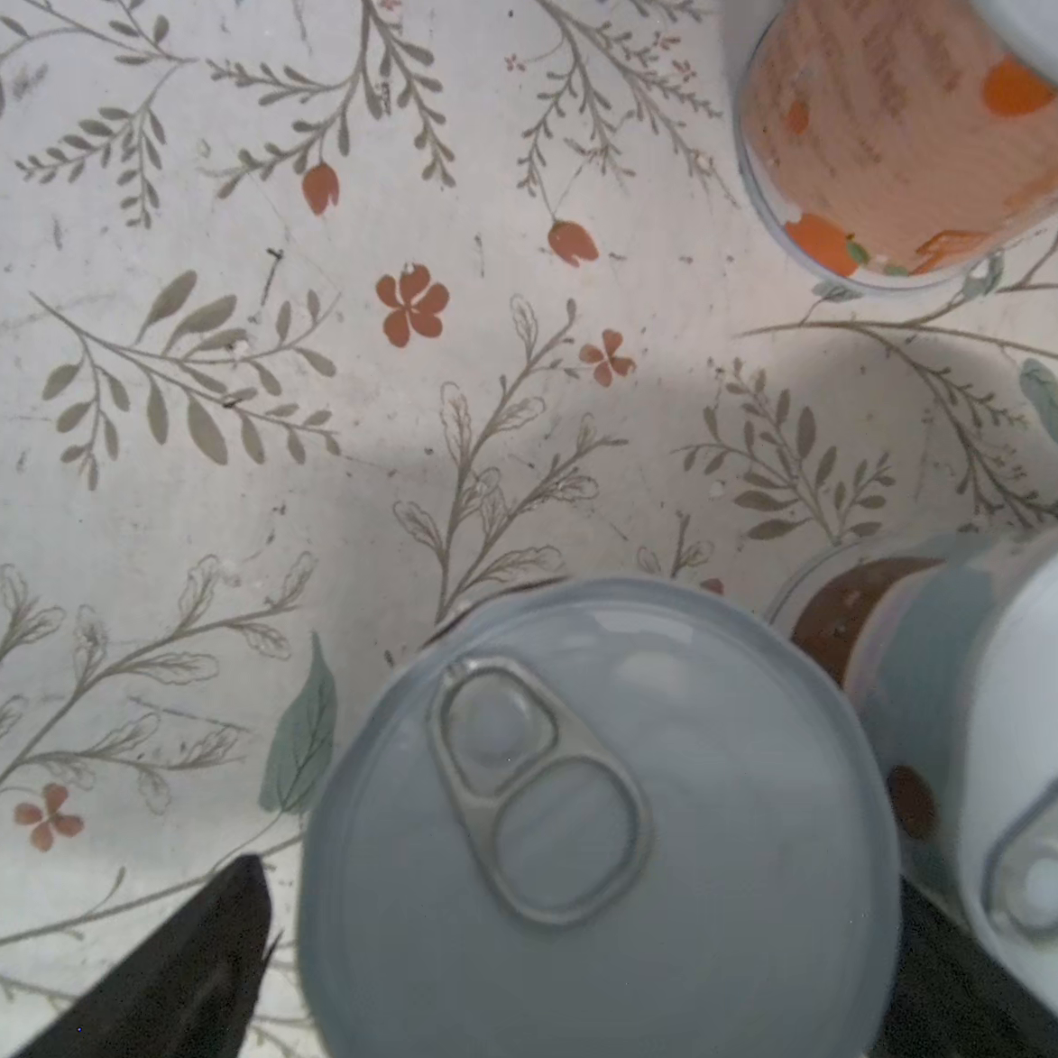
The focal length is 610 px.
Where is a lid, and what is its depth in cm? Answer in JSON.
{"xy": [596, 885], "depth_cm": 7.6}
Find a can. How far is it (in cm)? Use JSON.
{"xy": [927, 118], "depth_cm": 10.3}
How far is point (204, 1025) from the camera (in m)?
0.08
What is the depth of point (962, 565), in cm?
9.7
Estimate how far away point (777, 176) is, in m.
0.14
